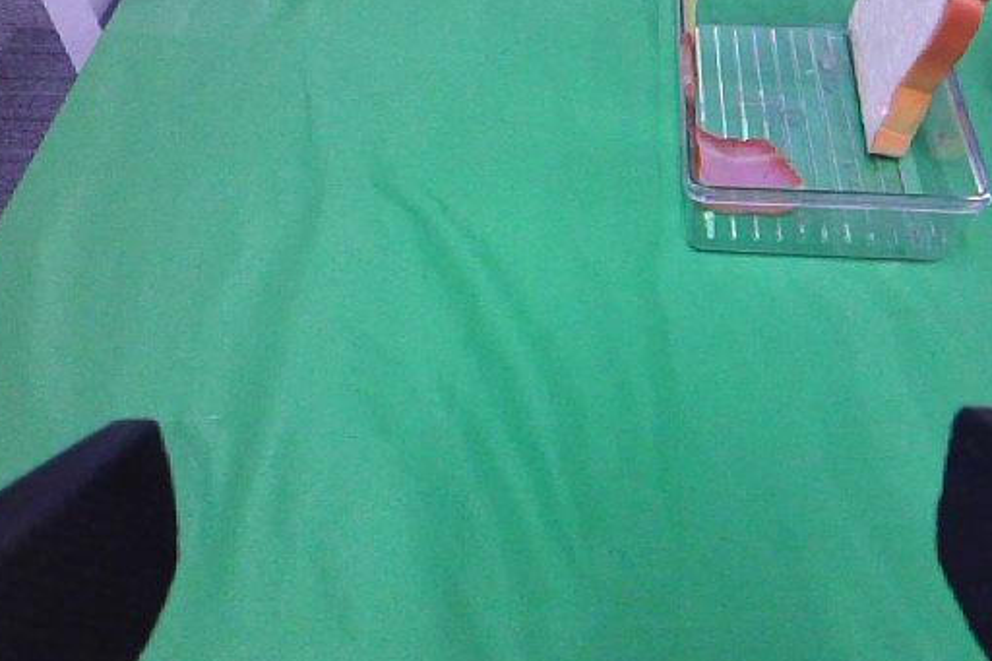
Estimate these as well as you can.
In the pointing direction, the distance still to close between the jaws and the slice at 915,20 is 36.2 cm.
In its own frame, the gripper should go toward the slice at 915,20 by 17.7 cm right and 0.2 cm up.
